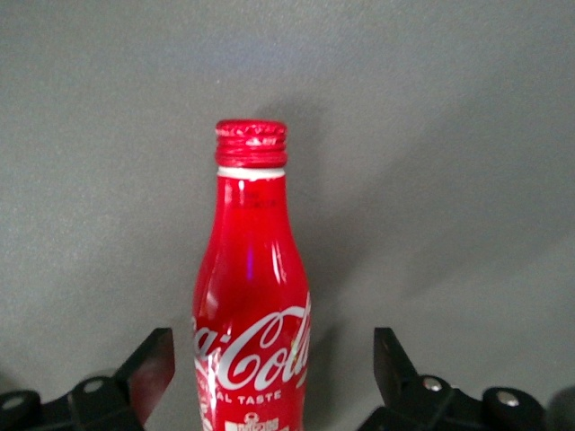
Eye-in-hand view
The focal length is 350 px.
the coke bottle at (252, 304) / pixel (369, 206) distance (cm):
7.9
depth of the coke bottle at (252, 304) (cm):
12.3
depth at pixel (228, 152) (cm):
12.2
